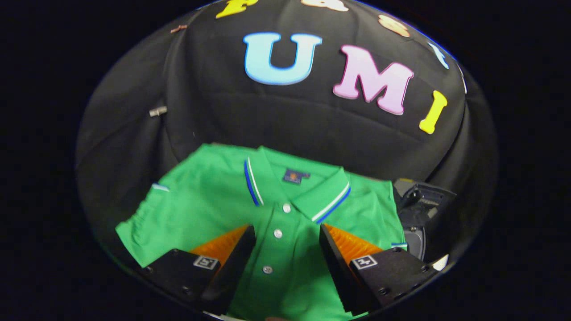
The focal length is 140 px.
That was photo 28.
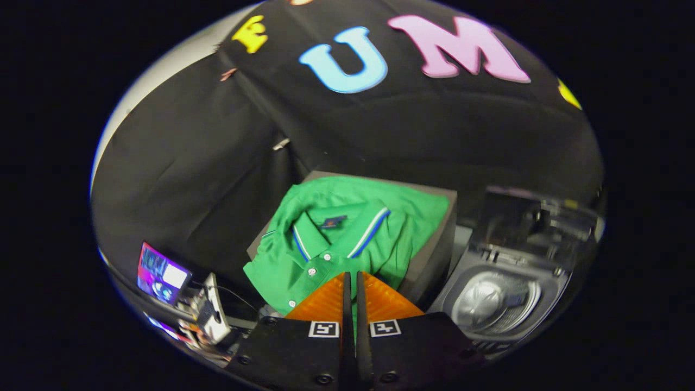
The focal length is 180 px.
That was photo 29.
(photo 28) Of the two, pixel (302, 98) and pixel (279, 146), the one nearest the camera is pixel (302, 98).
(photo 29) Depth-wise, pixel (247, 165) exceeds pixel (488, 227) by 0.492 m.
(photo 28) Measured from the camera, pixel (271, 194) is 0.191 m away.
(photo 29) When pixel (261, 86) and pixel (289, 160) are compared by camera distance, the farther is pixel (289, 160).
